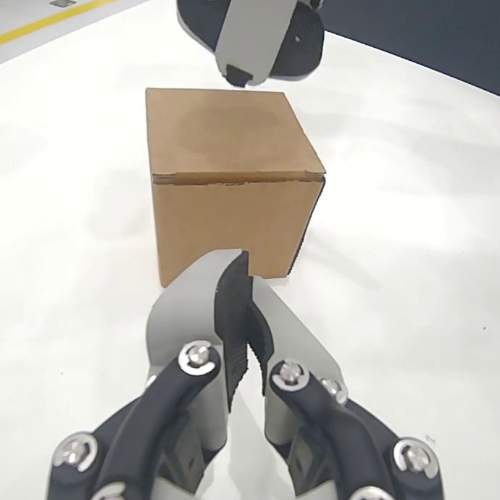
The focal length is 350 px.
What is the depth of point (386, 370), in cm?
20.1
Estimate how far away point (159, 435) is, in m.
0.072
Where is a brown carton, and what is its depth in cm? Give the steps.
Pixel: (237, 171)
Opposite edges: (152, 187), (324, 174)
Size in pixels = sqrt((324 - 152)**2 + (187 - 174)**2) = 172 px
True size ~ 8.1 cm
Distance from the camera = focal length * true size / size in pixels = 350 * 8.1 / 172 = 16.5 cm
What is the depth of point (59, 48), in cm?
36.5
